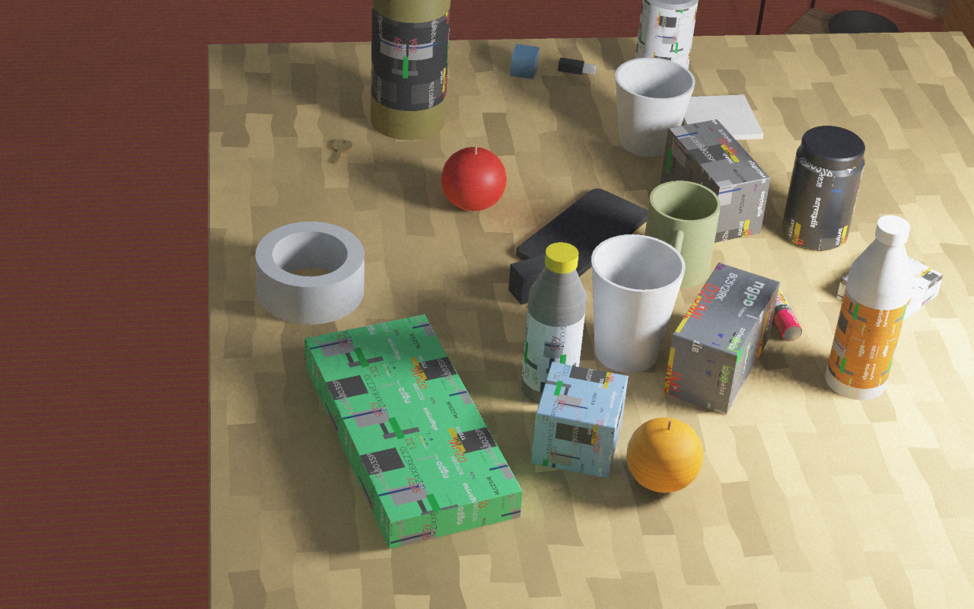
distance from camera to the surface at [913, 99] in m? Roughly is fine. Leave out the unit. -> 2.1
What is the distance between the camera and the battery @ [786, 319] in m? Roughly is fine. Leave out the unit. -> 1.8
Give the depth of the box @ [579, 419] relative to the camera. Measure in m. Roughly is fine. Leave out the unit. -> 1.6
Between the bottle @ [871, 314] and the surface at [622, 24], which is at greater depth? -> surface at [622, 24]
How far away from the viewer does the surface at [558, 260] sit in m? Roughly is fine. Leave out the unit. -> 1.6
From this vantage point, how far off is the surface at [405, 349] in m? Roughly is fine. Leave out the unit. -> 1.7
